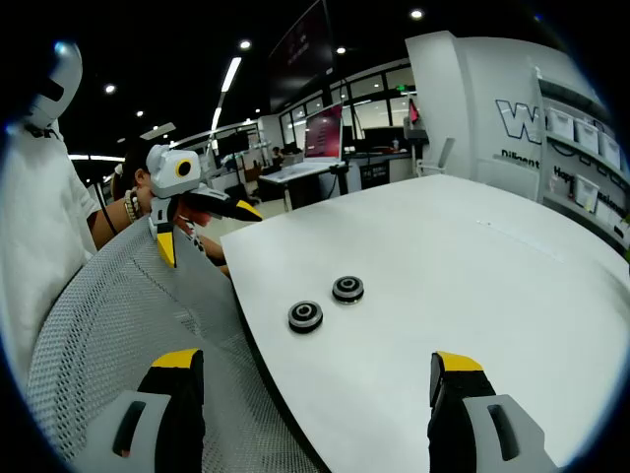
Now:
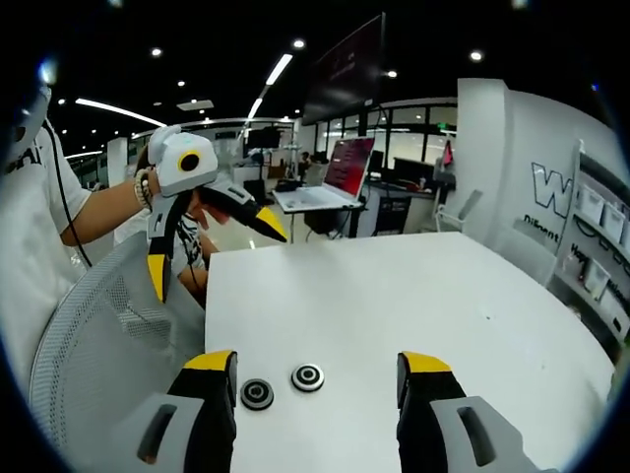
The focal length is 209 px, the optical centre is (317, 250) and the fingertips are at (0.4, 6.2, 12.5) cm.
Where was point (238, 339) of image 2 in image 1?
[266, 290]
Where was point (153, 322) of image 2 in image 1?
[171, 292]
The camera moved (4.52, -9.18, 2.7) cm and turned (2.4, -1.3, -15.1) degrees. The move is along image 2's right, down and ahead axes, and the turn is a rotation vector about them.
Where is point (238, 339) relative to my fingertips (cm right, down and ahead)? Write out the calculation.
Match in image 1: (266, 290)
Lens distortion: too large to triangulate
Depth by eye ≈ 30.1 cm
Right of the camera ≈ -12.8 cm
Down from the camera ≈ 14.4 cm
Offset = (right, down, depth) − fingertips = (-12.8, 14.4, 30.1) − (0.4, 6.2, 12.5) = (-13.2, 8.2, 17.6) cm
Between the fingers? no
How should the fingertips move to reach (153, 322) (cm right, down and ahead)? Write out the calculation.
Match in image 1: (171, 292)
Lens distortion: too large to triangulate
Depth by eye ≈ 21.7 cm
Right of the camera ≈ -23.5 cm
Down from the camera ≈ 10.3 cm
Offset = (right, down, depth) − fingertips = (-23.5, 10.3, 21.7) − (0.4, 6.2, 12.5) = (-23.9, 4.1, 9.2) cm
Between the fingers? no
